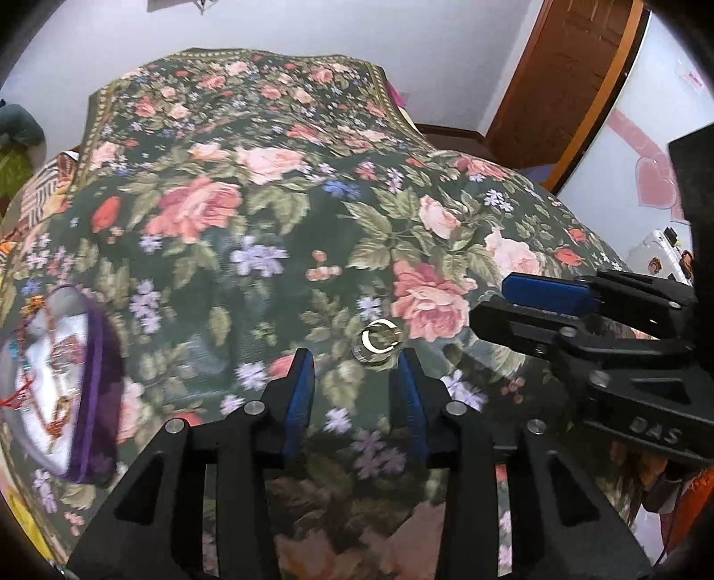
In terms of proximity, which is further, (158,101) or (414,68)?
(414,68)

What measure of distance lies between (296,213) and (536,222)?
17.7 cm

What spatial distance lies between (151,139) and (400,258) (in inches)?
17.60

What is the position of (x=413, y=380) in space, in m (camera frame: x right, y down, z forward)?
(0.020, 0.034, 0.095)

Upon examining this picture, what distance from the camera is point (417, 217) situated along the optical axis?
185 millimetres

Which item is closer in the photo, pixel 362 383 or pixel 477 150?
pixel 362 383

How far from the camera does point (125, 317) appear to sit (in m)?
0.115

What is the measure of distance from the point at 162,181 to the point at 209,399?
0.480 feet

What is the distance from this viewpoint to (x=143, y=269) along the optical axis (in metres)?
0.121

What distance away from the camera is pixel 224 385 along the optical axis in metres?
0.116

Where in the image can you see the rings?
(377, 342)

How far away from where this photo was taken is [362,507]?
93mm

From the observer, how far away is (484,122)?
1792mm

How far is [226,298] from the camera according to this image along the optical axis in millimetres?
129

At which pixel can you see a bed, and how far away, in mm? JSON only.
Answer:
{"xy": [250, 147], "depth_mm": 193}

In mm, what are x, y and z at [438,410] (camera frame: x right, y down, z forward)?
(26, 39, 78)

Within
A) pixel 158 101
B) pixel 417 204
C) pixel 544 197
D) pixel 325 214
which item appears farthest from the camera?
pixel 158 101

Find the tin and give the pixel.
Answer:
(58, 384)

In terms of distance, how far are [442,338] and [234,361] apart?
115 mm

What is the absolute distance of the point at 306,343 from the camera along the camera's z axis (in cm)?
13.9
